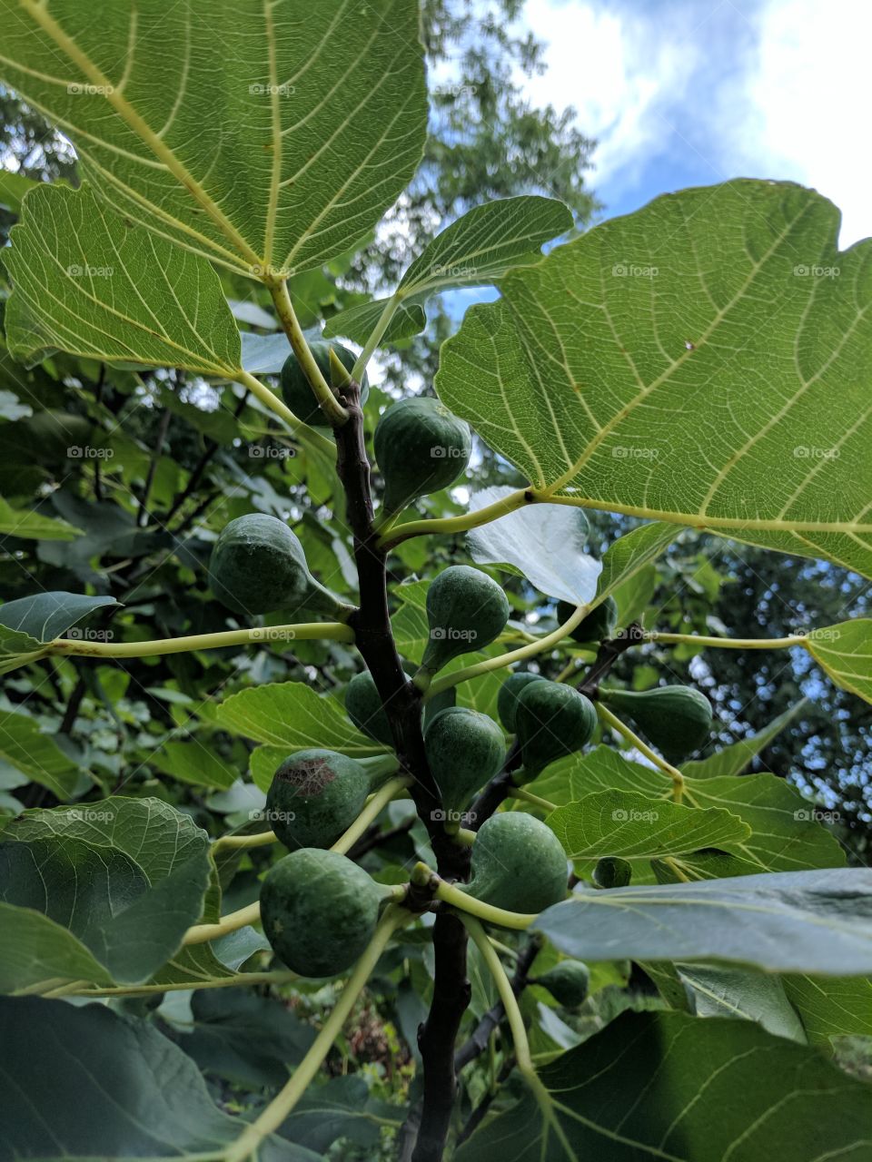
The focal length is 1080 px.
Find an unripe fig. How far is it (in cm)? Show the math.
Location: (266, 569)
Opposite edges: (216, 540), (344, 616)
Apparent span = sqrt((344 - 216)^2 + (616 - 540)^2) = 149 px
Actual span ≈ 4.8 cm
Depth = focal length * actual span / apparent span = 1080 * 4.8 / 149 = 34.8 cm
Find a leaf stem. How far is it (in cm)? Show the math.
Location: (203, 640)
Opposite edges: (48, 652), (352, 631)
Apparent span = sqrt((352 - 48)^2 + (652 - 631)^2) = 305 px
Actual span ≈ 9.5 cm
Depth = focal length * actual span / apparent span = 1080 * 9.5 / 305 = 33.6 cm
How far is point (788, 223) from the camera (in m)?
0.29
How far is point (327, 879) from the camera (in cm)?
28.3
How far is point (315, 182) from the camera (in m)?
0.32
